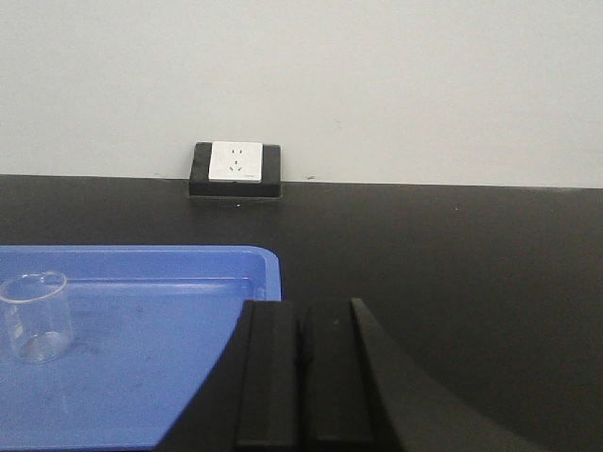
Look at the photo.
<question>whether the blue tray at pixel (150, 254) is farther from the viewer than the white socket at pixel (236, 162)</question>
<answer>Nope</answer>
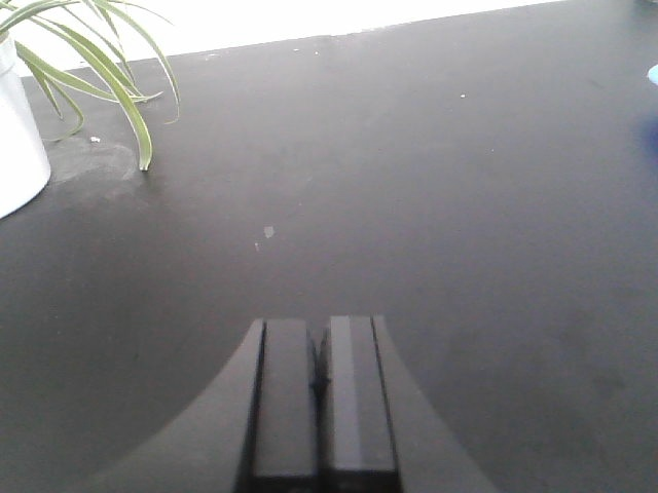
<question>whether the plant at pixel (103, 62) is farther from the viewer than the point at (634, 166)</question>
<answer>Yep</answer>
